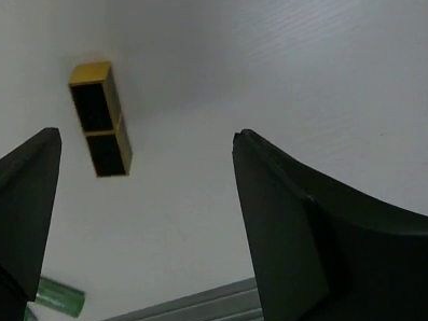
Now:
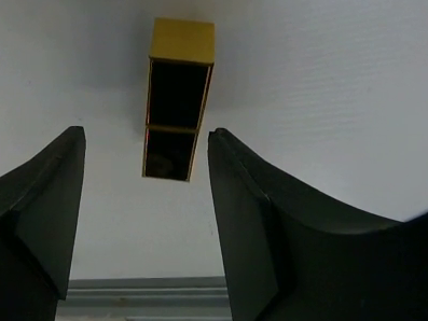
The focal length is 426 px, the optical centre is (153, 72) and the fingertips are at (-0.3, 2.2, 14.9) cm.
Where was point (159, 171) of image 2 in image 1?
[106, 170]
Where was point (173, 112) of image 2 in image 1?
[95, 120]
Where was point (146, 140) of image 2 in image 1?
[88, 146]
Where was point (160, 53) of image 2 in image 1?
[74, 80]
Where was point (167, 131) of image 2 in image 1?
[97, 135]
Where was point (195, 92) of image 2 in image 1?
[102, 102]
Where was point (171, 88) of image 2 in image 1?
[88, 103]
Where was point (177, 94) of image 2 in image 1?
[92, 106]
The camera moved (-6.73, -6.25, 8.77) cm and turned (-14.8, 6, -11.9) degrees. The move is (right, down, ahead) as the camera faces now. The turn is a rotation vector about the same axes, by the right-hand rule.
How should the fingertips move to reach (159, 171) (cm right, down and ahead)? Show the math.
In image 1: (106, 170)
Lens distortion: small
With the camera's turn undone = (106, 170) rotated by (14.8, -6, 11.9) degrees = (54, 43)
Shift in y = 43 - 171 = -128 px
Pixels from centre = 43 - 72 = -29 px
Depth = (focal length × move down - pixels from centre × move ahead) / shift = (426 × (-6.25) - (-29) × 8.77) / (-128) = (-2662.5 - (-254.33)) / (-128) = -2408.17 / (-128) = 18.8 cm
Right of the camera = (x - centre x) × depth / focal length = (159 - 153) × 18.8 / 426 = 0.3 cm
Down from the camera = (y - centre y) × depth / focal length = (171 - 72) × 18.8 / 426 = 4.4 cm
From the fingertips = (right, down, depth) - fingertips = (0.3, 4.4, 18.8) - (-0.3, 2.2, 14.9) = (0.6, 2.2, 3.9) cm
Is that point where the fingertips would close? no
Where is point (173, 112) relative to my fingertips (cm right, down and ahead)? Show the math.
In image 1: (95, 120)
Lens distortion: small
With the camera's turn undone = (95, 120) rotated by (14.8, -6, 11.9) degrees = (51, -8)
Shift in x = 51 - 173 = -122 px
Pixels from centre = 51 - 153 = -102 px
Depth = (focal length × move right - pixels from centre × move ahead) / shift = (426 × (-6.73) - (-102) × 8.77) / (-122) = (-2866.98 - (-894.54)) / (-122) = -1972.44 / (-122) = 16.2 cm
Right of the camera = (x - centre x) × depth / focal length = (173 - 153) × 16.2 / 426 = 0.8 cm
Down from the camera = (y - centre y) × depth / focal length = (112 - 72) × 16.2 / 426 = 1.5 cm
From the fingertips = (right, down, depth) - fingertips = (0.8, 1.5, 16.2) - (-0.3, 2.2, 14.9) = (1.1, -0.7, 1.3) cm
Is that point where the fingertips would close? maybe
